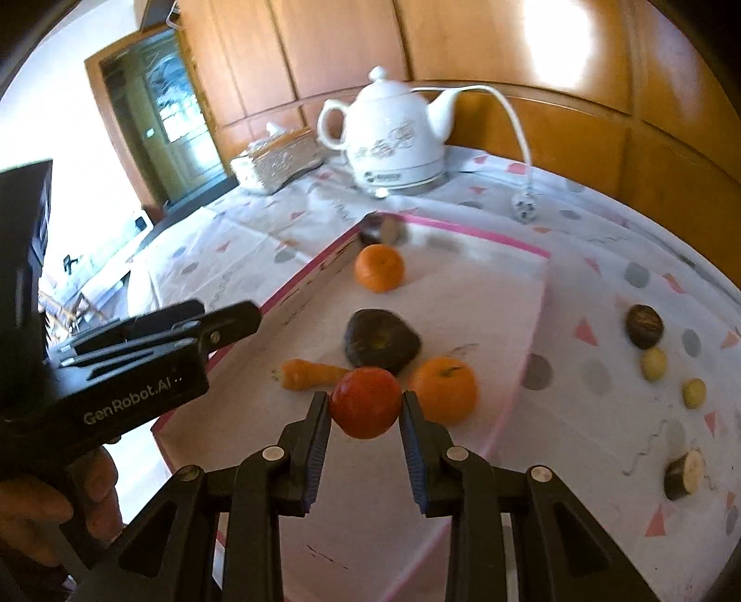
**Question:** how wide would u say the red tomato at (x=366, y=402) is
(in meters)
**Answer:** around 0.027 meters

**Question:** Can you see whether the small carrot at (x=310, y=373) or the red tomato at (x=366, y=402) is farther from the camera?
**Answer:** the small carrot

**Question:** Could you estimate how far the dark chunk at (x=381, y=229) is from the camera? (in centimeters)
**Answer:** around 26.3 centimeters

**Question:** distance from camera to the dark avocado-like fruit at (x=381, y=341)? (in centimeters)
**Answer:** around 17.7 centimeters

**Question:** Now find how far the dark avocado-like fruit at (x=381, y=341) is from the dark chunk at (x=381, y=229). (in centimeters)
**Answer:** around 13.2 centimeters

